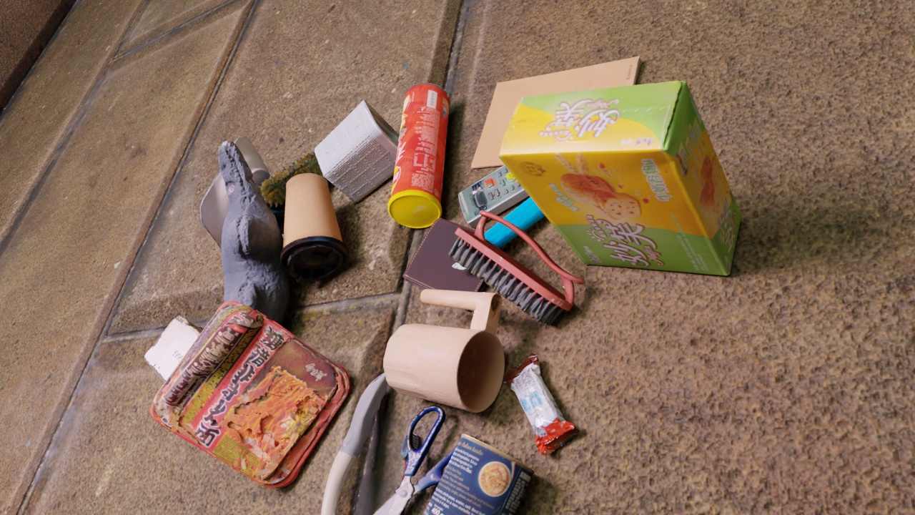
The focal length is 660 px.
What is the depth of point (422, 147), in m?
0.88
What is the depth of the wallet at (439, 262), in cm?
81.3
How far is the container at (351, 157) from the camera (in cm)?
97.9
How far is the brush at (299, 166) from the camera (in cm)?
103.3
